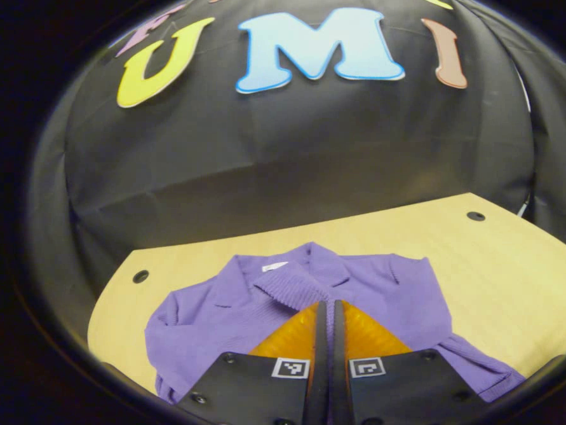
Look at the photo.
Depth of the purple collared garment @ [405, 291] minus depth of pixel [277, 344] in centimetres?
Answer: 15.9
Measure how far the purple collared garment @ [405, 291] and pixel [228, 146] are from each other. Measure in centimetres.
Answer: 50.3
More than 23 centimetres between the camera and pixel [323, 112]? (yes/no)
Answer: Yes
